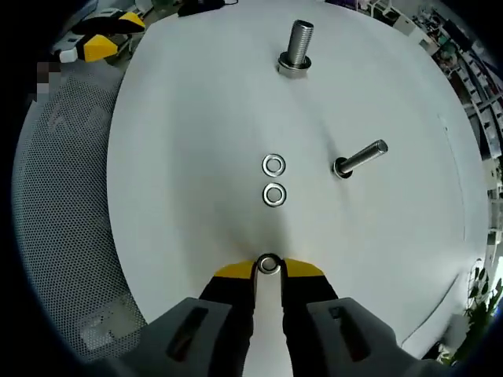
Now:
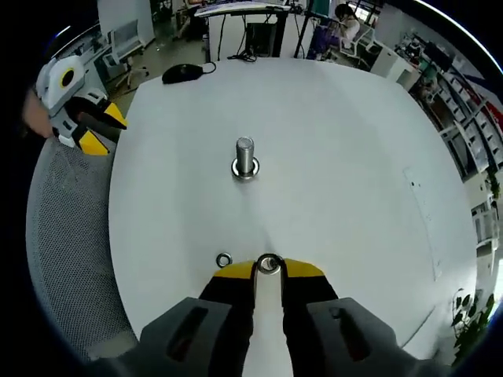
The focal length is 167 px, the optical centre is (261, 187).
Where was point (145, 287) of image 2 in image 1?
[150, 223]
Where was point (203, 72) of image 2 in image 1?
[224, 3]
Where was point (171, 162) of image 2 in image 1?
[196, 64]
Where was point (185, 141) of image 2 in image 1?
[212, 48]
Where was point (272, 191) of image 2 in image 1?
[324, 89]
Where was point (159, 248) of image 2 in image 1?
[175, 158]
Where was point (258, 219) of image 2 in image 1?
[314, 114]
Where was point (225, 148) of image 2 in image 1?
[264, 51]
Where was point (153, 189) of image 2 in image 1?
[171, 92]
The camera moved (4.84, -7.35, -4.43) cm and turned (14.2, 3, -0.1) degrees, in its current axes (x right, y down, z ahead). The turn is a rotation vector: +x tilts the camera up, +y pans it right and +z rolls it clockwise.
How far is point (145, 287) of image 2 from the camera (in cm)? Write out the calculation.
In image 1: (150, 223)
Lens distortion: too large to triangulate
Estimated depth: about 15.2 cm
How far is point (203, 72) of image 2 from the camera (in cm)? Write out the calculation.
In image 1: (224, 3)
Lens distortion: too large to triangulate
Estimated depth: about 32.8 cm
